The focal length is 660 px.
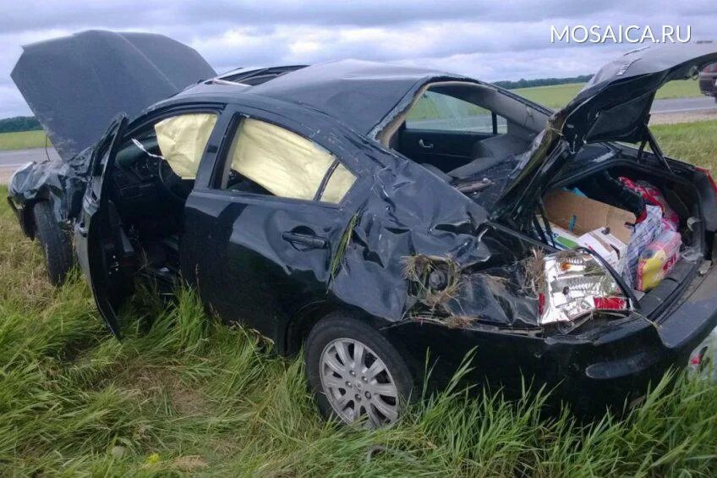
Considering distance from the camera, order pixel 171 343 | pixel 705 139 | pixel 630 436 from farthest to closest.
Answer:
pixel 705 139
pixel 171 343
pixel 630 436

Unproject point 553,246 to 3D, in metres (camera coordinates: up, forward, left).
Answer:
(-0.03, 2.62, -0.78)

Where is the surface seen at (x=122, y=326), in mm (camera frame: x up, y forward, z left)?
(-519, 3904, 1408)

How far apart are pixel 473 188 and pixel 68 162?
3.00 m

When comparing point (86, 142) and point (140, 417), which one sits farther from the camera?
point (86, 142)

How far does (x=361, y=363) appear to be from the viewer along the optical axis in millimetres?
2691

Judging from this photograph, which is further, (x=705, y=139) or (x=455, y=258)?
(x=705, y=139)

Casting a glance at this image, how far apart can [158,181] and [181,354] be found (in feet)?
4.60

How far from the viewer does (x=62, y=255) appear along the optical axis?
14.9ft

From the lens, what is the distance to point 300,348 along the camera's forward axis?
3.11 metres

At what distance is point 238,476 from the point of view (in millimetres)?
2520

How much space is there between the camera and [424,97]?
3.72 metres

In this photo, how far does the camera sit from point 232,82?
3789mm

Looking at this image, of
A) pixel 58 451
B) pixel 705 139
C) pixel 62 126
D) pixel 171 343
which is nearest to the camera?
pixel 58 451

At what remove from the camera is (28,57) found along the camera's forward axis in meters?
5.18

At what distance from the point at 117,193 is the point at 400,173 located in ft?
7.32

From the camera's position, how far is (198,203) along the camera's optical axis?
3.24m

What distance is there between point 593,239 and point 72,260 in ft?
11.4

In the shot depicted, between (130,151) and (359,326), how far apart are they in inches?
99.3

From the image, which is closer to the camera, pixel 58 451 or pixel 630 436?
pixel 630 436

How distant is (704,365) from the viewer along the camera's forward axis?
271 centimetres

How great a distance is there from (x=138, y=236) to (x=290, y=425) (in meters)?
2.06

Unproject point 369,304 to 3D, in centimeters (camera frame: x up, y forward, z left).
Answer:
(-26, 255, -4)
